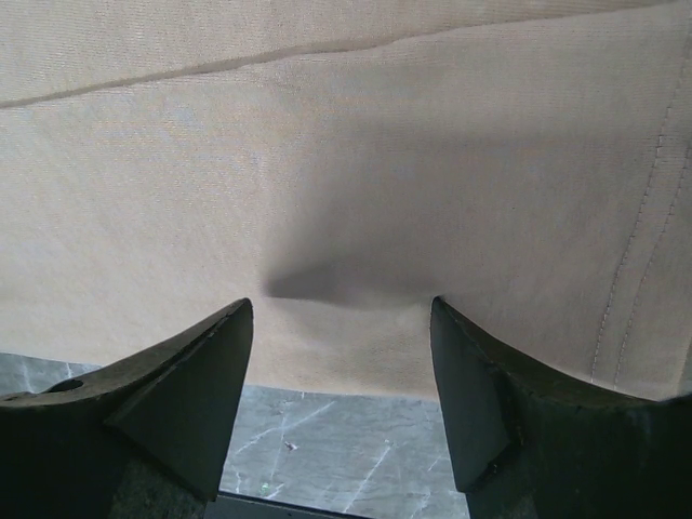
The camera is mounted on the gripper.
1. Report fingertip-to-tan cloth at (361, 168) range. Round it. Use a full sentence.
Right now, the tan cloth is 5 cm from the gripper tips.
